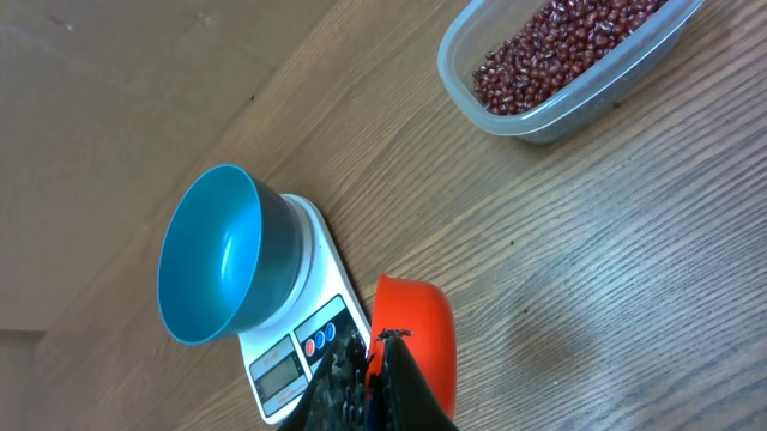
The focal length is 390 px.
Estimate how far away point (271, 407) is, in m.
0.376
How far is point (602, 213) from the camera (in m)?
0.265
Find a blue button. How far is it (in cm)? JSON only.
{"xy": [331, 327], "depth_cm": 35.4}
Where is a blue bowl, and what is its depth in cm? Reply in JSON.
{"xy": [230, 256], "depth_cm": 43.4}
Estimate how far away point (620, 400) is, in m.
0.233
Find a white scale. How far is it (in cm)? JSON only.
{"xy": [285, 343], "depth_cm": 37.9}
